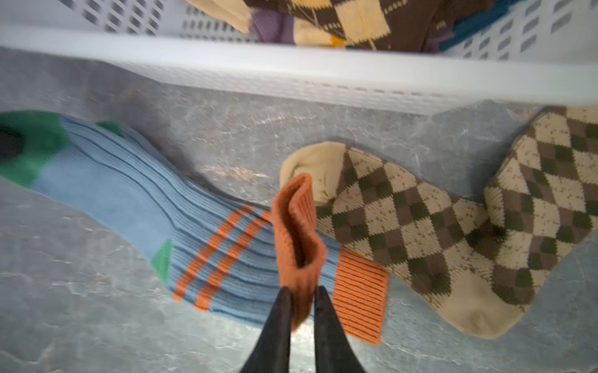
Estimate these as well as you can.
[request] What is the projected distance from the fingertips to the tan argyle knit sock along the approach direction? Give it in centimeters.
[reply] 5.0 cm.
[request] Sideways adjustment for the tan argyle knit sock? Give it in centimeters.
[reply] Right 12.6 cm.
